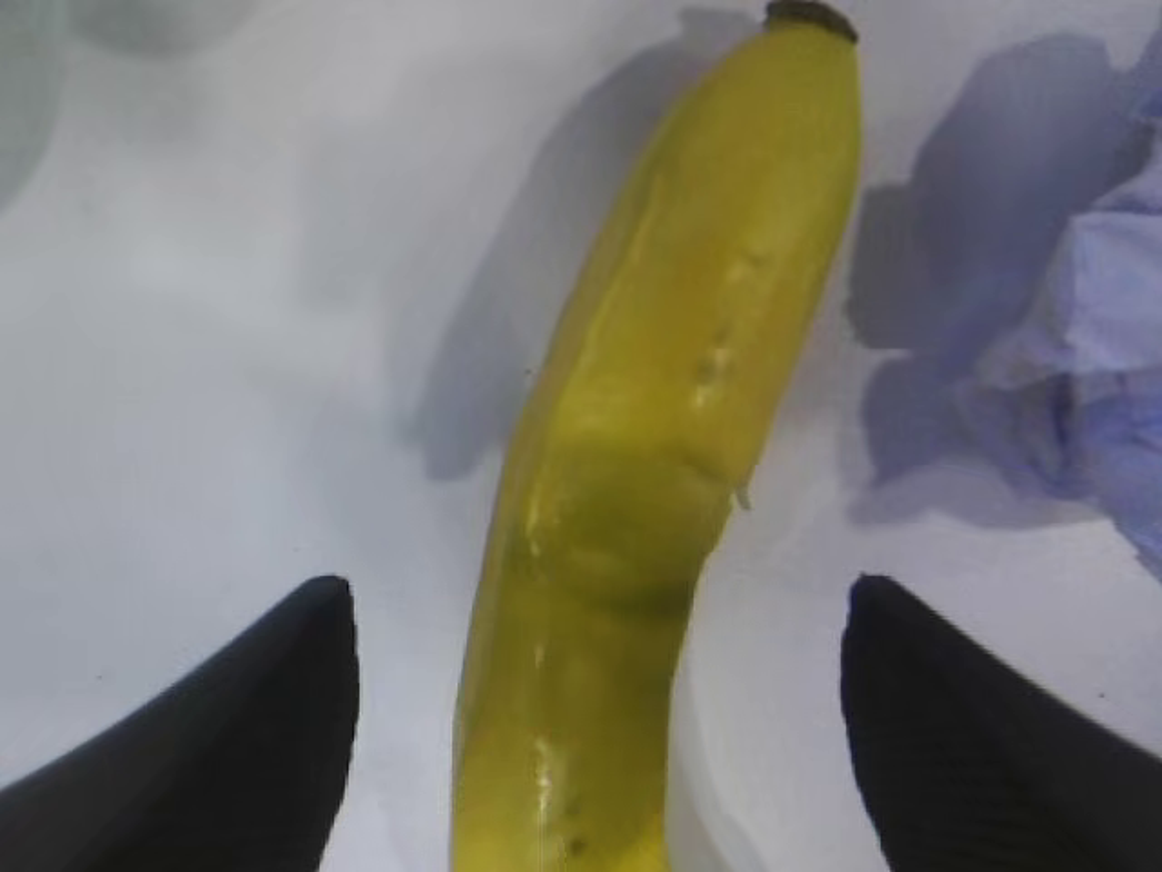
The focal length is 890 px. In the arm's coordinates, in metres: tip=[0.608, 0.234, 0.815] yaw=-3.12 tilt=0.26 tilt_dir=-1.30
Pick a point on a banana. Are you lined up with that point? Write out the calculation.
Banana: at (640, 436)
Spot straight below the gripper: (599, 637)
Gap right in the image ≈ 0.006 m
Gap up in the image ≈ 0.028 m
Image right, in the arm's axes = (cos(yaw), sin(yaw)) = (cos(-3.12), sin(-3.12)) = (-1.000, -0.022)
Image up, in the arm's axes = (-sin(yaw), cos(yaw)) = (0.022, -1.000)
Move = gap right × image right + gap up × image up = 0.006 × (-1.000, -0.022) + 0.028 × (0.022, -1.000) = (-0.005, -0.028) m
Goal = tip + move = (0.608, 0.234) + (-0.005, -0.028) = (0.603, 0.206) m
Length of the move = √((-0.005)² + (-0.028)²) = 0.028 m
Lined up (within 0.02 m)? 0.028 ≥ 0.02, so no
